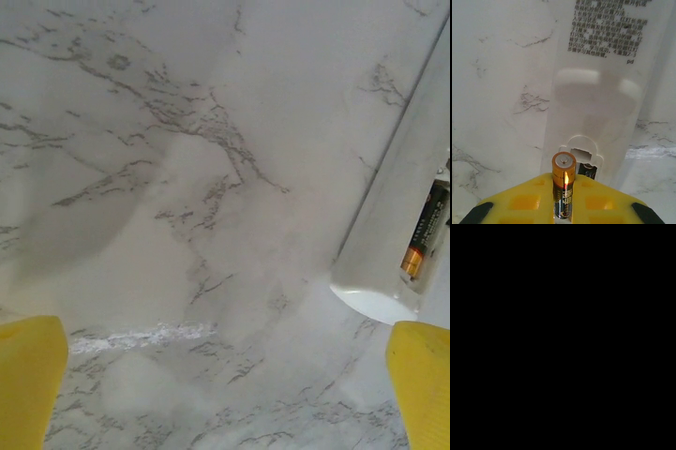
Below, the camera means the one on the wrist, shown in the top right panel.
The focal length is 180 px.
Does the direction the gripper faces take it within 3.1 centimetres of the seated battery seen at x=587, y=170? Yep.
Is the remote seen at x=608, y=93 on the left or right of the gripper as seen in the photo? Should be right.
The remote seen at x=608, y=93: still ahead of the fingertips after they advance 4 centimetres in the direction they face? Nope.
